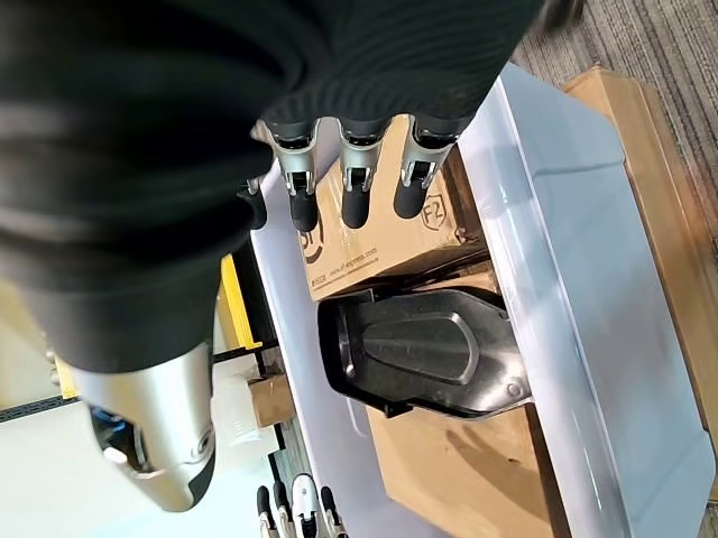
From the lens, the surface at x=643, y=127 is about 39 cm away.
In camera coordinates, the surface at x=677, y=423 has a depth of 32 cm.
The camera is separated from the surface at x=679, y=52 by 43 cm.
